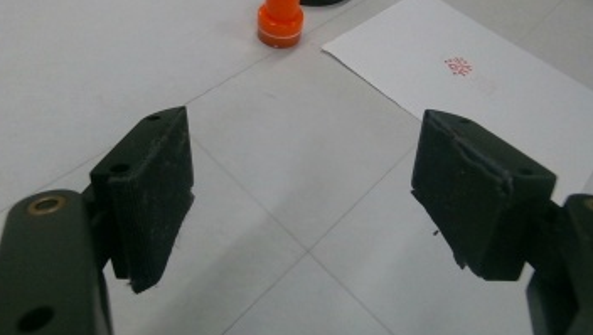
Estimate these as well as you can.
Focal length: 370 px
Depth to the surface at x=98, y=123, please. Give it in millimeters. Approximately 161 mm
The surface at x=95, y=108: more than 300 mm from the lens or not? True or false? False
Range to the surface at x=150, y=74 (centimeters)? Approximately 18.2 cm
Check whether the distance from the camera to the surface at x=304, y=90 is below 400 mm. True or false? True
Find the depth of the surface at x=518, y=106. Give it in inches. Approximately 8.2 in
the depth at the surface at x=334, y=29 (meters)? Approximately 0.223 m
